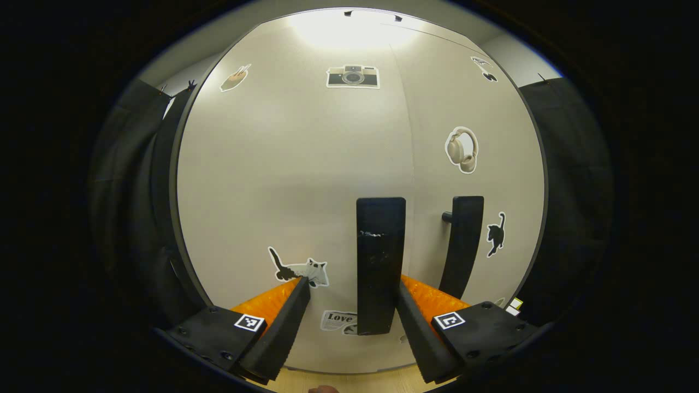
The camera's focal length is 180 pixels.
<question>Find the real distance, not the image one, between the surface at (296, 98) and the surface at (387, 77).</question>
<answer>It comes to 9.0 cm.</answer>
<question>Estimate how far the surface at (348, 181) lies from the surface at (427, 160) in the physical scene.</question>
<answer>The distance is about 7.0 cm.</answer>
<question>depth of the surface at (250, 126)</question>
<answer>Close to 12.6 cm.</answer>
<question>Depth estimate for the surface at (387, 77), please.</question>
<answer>That's 12.6 cm.</answer>
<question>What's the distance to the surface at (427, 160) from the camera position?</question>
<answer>It's about 13.4 cm away.</answer>
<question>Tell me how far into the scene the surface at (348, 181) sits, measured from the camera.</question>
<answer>Somewhere near 13.2 cm.</answer>
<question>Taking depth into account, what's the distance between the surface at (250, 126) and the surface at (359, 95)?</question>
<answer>I'd say 10.0 cm.</answer>
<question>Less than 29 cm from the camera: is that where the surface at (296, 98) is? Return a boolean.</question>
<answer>True</answer>
